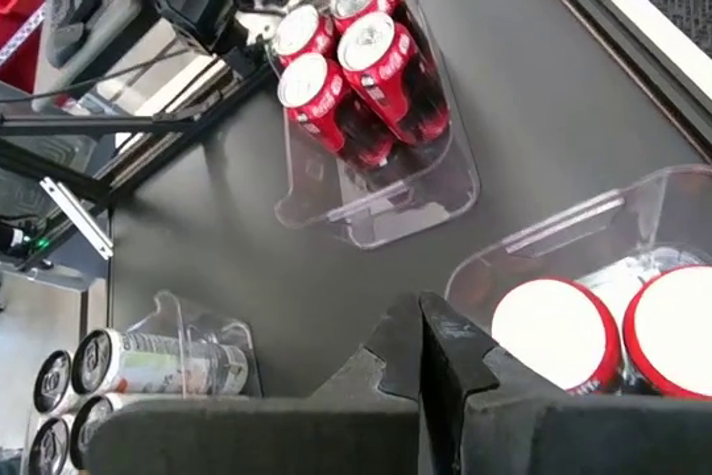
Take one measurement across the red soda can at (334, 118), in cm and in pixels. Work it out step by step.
Real size ≈ 14.0 cm
Edge pixels: (291, 64), (376, 171)
Apparent size = √((376 − 291)² + (171 − 64)²) = 137 px
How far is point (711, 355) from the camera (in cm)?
17.9
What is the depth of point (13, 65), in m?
2.10
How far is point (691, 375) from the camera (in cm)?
18.0
